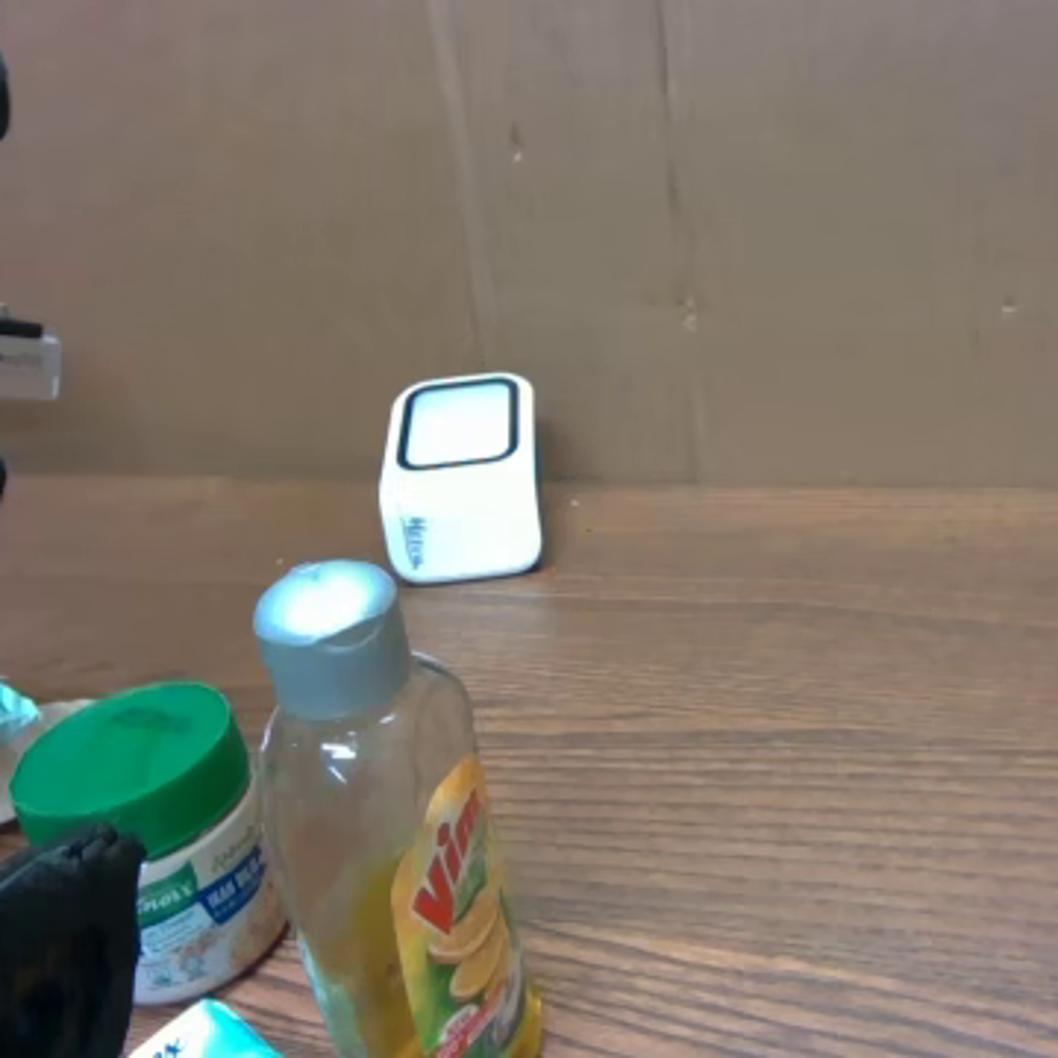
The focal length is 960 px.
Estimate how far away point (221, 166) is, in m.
0.664
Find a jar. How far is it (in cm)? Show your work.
Pixel: (136, 765)
Edges: (94, 704), (231, 977)
Apparent span = sqrt((231 - 94)^2 + (977 - 704)^2) = 305 px
Actual span ≈ 10.1 cm
Distance = focal length * actual span / apparent span = 960 * 10.1 / 305 = 31.8 cm
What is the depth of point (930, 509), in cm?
58.3
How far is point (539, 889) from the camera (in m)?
0.338
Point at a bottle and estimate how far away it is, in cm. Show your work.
Pixel: (371, 783)
Edges: (269, 846), (486, 795)
Apparent span = sqrt((486 - 269)^2 + (846 - 795)^2) = 223 px
Actual span ≈ 5.1 cm
Distance = focal length * actual span / apparent span = 960 * 5.1 / 223 = 22.0 cm
